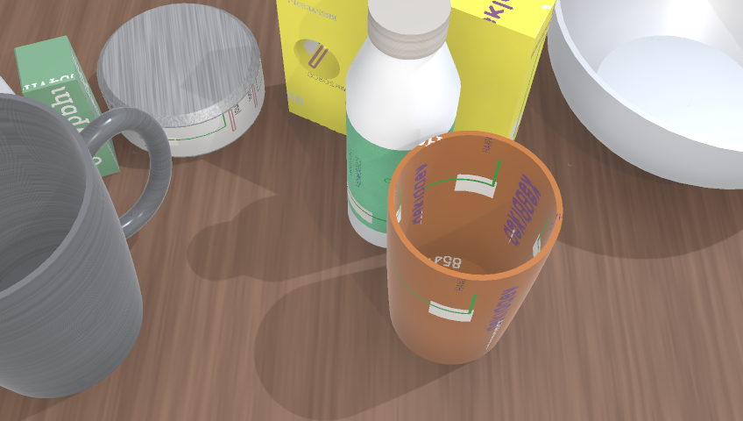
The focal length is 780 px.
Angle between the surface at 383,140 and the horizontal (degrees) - 90 degrees
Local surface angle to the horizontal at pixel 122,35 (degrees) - 1 degree
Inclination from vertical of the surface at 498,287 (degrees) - 1 degree
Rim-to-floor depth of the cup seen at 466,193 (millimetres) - 95 mm
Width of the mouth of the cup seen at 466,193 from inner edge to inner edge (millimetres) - 61 mm
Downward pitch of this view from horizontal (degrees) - 59 degrees
